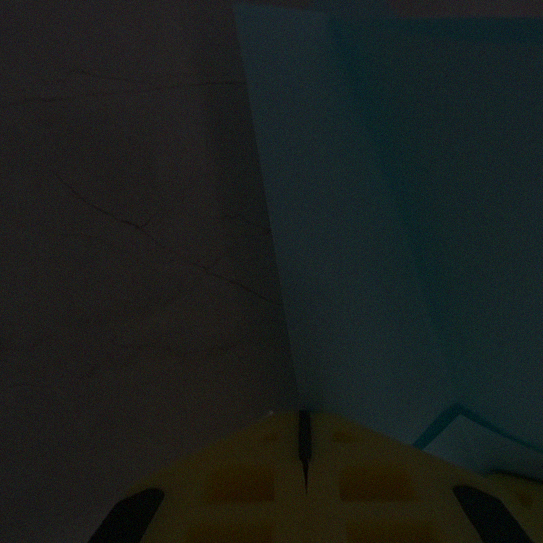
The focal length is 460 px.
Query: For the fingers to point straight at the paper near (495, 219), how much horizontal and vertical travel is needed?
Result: Right: 37mm, up: 42mm
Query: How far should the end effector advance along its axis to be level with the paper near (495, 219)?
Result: Around 16mm
